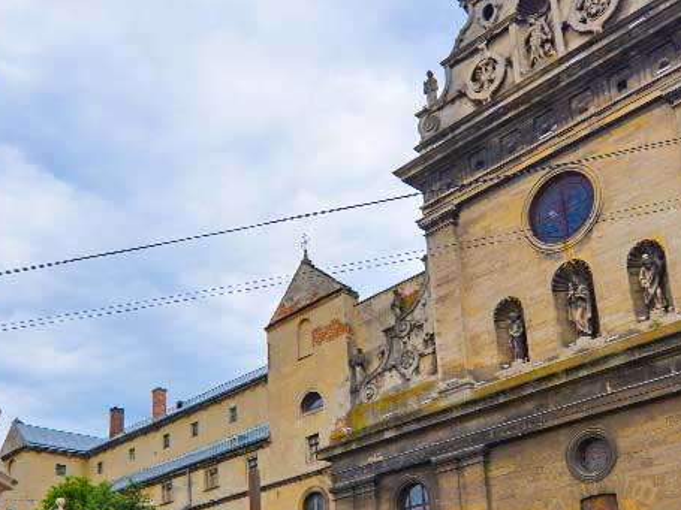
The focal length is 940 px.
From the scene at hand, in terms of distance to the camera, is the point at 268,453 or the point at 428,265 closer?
the point at 428,265

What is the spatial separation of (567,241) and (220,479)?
2150cm

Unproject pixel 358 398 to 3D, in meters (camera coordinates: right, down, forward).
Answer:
(0.61, 4.80, 31.03)

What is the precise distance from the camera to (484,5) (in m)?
31.6

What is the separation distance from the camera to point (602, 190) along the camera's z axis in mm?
25717

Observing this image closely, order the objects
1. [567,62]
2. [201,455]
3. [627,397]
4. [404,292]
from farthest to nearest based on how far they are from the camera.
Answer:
1. [201,455]
2. [404,292]
3. [567,62]
4. [627,397]

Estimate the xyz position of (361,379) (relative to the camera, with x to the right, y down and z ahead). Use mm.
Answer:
(719, 4211, 31464)

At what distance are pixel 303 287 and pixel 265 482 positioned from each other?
329 inches

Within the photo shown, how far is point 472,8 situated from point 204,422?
24.0 metres

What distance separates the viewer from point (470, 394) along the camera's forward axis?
27042 mm

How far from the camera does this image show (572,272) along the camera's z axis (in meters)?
26.1

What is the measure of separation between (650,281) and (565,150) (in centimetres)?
503

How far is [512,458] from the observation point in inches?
997

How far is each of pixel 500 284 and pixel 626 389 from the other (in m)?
5.79

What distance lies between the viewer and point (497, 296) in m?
27.7

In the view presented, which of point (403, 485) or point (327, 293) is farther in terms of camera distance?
point (327, 293)

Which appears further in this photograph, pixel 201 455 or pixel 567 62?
pixel 201 455

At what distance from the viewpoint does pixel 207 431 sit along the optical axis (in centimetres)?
4526

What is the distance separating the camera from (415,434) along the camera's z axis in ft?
91.5

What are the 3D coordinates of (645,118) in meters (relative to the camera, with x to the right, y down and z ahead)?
(8.19, -3.62, 25.30)

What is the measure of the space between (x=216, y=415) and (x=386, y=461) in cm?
1817

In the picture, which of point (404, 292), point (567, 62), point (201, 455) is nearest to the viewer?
point (567, 62)

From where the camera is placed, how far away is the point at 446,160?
100 feet
